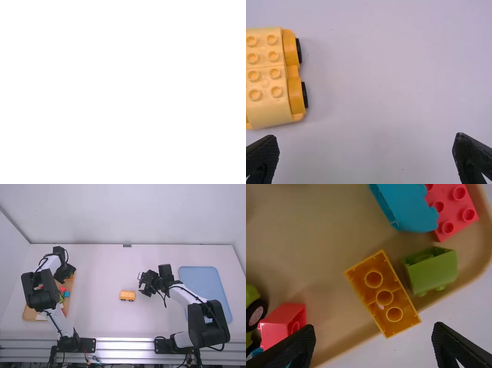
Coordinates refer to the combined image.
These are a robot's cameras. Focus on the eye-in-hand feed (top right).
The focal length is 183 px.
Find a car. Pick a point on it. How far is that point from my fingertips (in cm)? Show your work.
Where the fingertips would meet: at (365, 144), depth ≈ 9.5 cm
Car: at (267, 81), depth ≈ 15.0 cm
Ahead = object depth - fingertip depth = 15.0 - 9.5 = 5.5 cm
Right of the fingertips ≈ -8.0 cm
Down from the fingertips ≈ -3.2 cm
Distance = sqrt(ahead^2 + right^2 + down^2) = sqrt(5.5^2 + (-8.0)^2 + (-3.2)^2) = 10.2 cm
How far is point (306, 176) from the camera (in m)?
0.17
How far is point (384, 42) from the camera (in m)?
0.23
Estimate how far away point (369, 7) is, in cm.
24.7
